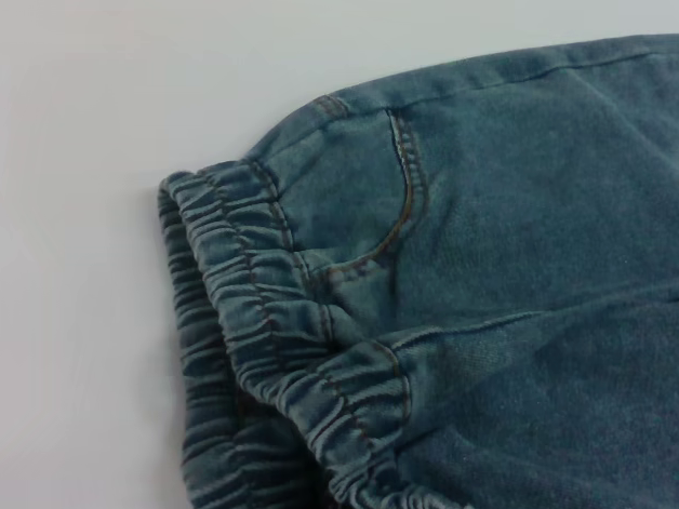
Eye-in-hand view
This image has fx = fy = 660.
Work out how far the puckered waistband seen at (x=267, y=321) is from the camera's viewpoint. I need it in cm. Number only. 25.4
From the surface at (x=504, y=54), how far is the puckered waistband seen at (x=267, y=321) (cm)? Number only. 21.9
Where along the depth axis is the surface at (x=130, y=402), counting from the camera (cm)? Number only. 25.0
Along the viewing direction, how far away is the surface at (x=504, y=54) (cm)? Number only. 37.4
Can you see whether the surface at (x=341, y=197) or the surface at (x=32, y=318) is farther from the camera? surface at (x=341, y=197)
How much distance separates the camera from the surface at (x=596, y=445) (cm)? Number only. 26.7
